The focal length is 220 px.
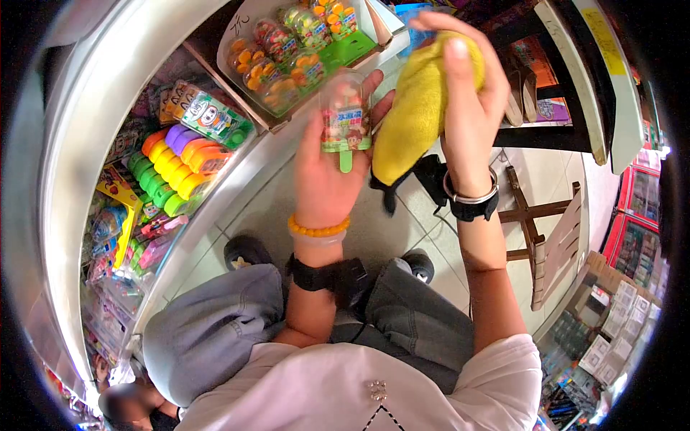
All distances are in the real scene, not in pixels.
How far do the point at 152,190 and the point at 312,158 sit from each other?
0.932 ft

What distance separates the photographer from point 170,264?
38.1cm

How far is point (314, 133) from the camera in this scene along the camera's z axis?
0.174 m

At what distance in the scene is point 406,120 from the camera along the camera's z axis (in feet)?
0.509

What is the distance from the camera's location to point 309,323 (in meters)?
0.279

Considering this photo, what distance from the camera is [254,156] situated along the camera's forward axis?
363mm

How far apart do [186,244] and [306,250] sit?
0.327 meters

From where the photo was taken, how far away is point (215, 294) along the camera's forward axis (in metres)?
0.284

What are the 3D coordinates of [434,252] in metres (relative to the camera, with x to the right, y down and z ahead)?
(0.286, 0.125, 0.609)

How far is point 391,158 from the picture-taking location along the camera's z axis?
19.4 centimetres

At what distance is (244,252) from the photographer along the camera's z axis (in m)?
0.507

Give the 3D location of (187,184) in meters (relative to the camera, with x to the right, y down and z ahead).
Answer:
(-0.221, -0.038, 0.265)

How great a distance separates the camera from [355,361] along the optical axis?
201 millimetres

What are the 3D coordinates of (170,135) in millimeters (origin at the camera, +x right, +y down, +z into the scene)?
(-252, -112, 245)
